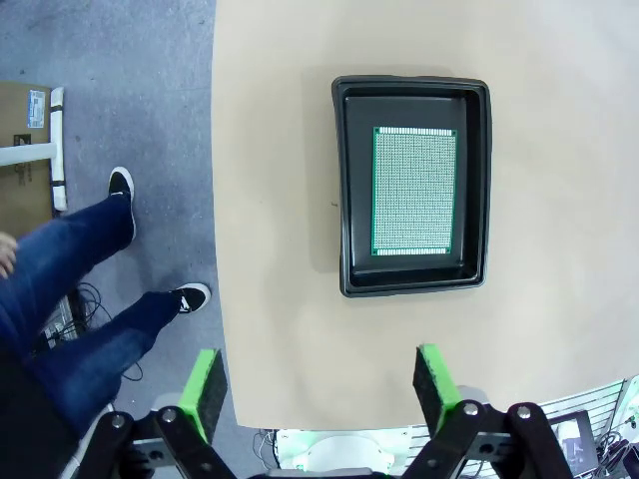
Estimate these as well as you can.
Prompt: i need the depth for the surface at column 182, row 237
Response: 1.247 m

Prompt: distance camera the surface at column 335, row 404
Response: 0.391 m

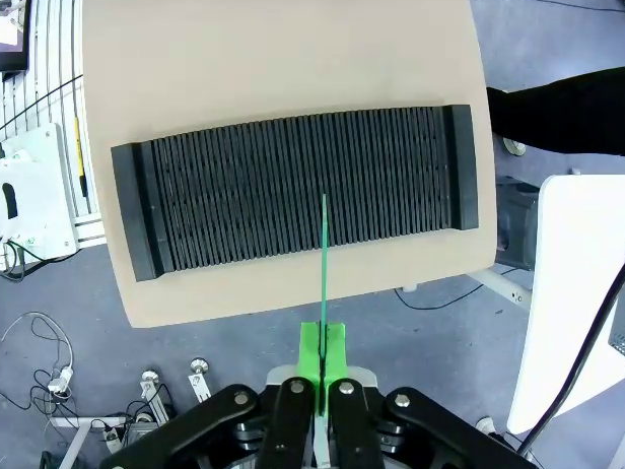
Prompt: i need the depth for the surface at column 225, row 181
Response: 0.455 m

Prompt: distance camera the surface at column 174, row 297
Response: 0.497 m

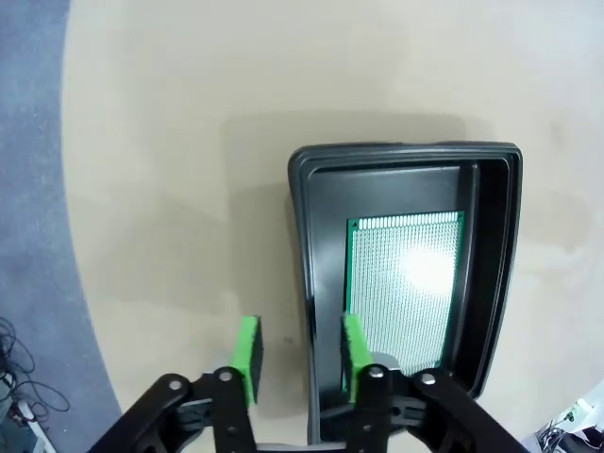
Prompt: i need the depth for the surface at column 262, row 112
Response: 0.156 m

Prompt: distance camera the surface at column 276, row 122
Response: 0.159 m

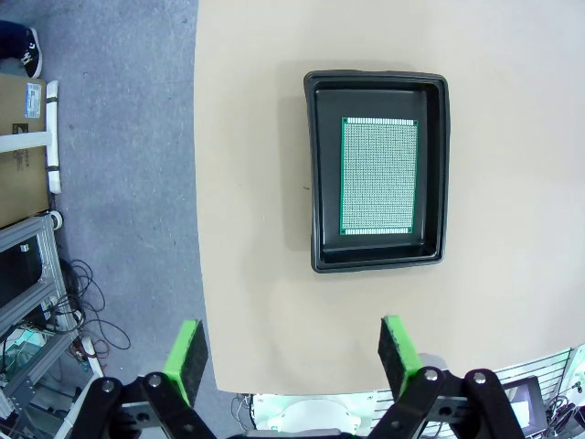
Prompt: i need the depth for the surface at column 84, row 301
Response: 1.363 m

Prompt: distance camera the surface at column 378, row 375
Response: 0.397 m

